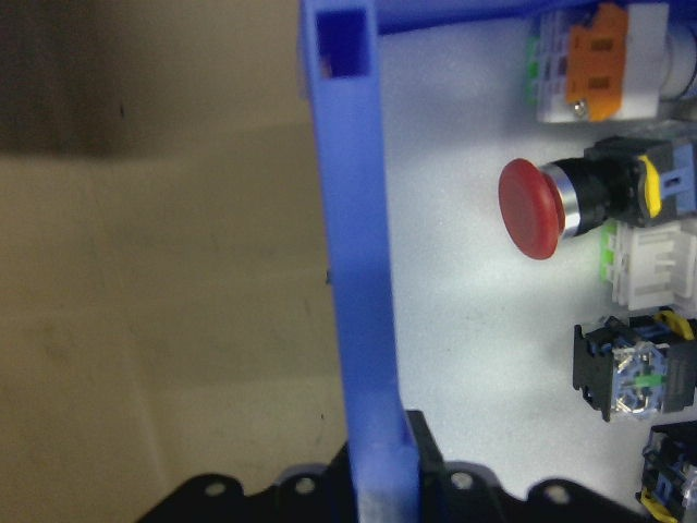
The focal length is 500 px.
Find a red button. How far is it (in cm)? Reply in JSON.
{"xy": [534, 234], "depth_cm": 17.0}
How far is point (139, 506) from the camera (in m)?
0.375
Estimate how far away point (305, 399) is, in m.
0.352
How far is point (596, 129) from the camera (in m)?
0.181
